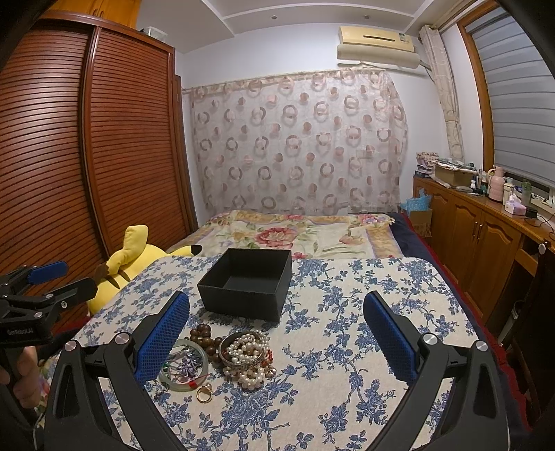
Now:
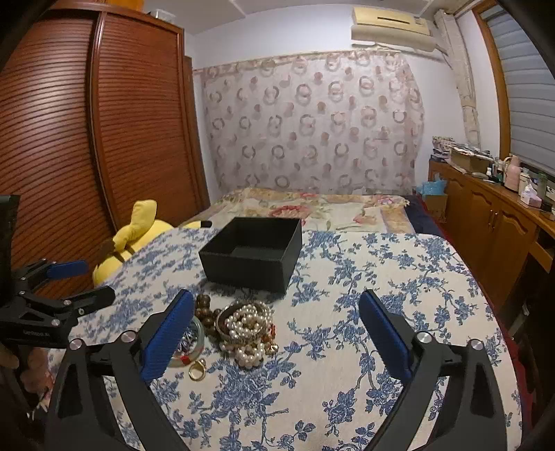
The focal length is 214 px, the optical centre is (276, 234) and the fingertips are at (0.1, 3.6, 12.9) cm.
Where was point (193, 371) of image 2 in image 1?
[201, 394]
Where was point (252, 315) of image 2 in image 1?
[250, 343]
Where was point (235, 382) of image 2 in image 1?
[239, 402]
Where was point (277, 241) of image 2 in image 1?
[269, 271]
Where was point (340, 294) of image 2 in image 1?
[329, 320]
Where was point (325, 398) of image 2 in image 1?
[321, 412]
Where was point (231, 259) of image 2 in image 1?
[228, 291]
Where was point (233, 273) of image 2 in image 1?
[230, 303]
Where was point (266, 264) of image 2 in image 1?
[261, 296]
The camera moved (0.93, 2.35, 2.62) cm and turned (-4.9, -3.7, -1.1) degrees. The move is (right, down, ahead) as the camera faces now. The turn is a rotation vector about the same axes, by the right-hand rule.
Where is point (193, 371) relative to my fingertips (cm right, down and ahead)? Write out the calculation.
Match in image 1: (201, 394)
Lens distortion: too large to triangulate
Estimated depth ~ 18.5 cm
Right of the camera ~ -9.0 cm
Down from the camera ~ 14.8 cm
From the fingertips = (right, down, depth) - fingertips = (-9.0, 14.8, 18.5) - (0.1, 3.6, 12.9) = (-9.1, 11.2, 5.6) cm
Is that point where the fingertips would close? no
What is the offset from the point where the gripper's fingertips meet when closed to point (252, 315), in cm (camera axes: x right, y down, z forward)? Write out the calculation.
Match in image 1: (250, 343)
Lens distortion: too large to triangulate
Estimated depth ~ 23.1 cm
Right of the camera ~ -2.8 cm
Down from the camera ~ 9.3 cm
From the fingertips = (right, down, depth) - fingertips = (-2.8, 9.3, 23.1) - (0.1, 3.6, 12.9) = (-2.9, 5.7, 10.2) cm
Is that point where the fingertips would close? no
